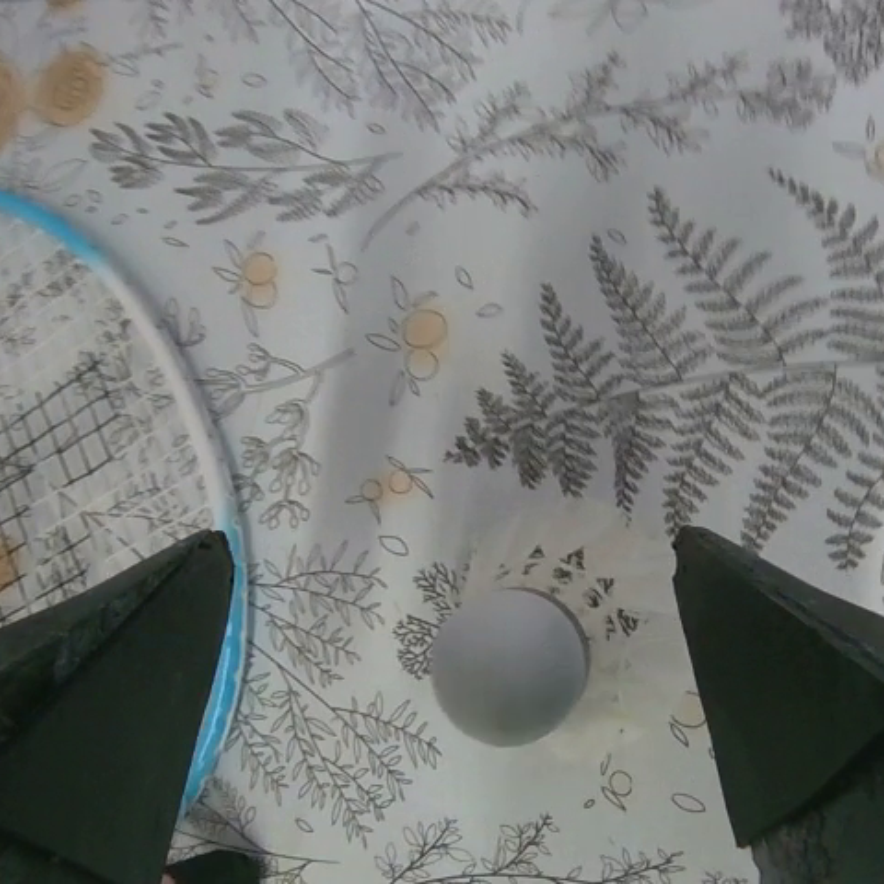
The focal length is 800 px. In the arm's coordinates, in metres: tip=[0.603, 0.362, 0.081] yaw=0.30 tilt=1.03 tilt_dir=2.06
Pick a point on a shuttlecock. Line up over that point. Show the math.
Shuttlecock: pixel (569, 575)
Where the gripper would land: (528, 550)
Offset right in the picture ≈ 0.010 m
Offset up in the picture ≈ -0.007 m
Picture right, in the arm's axes = (cos(yaw), sin(yaw)) = (cos(0.30), sin(0.30)) = (0.955, 0.296)
Picture up, in the arm's axes = (-sin(yaw), cos(yaw)) = (-0.296, 0.955)
Move = offset right × picture right + offset up × picture up = 0.010 × (0.955, 0.296) + (-0.007) × (-0.296, 0.955) = (0.012, -0.004) m
New position = tip + move = (0.603, 0.362) + (0.012, -0.004) = (0.615, 0.358) m
Length of the move = √(0.012² + (-0.004)²) = 0.013 m
Lined up before moving (within 0.02 m)? 0.013 < 0.02, so yes
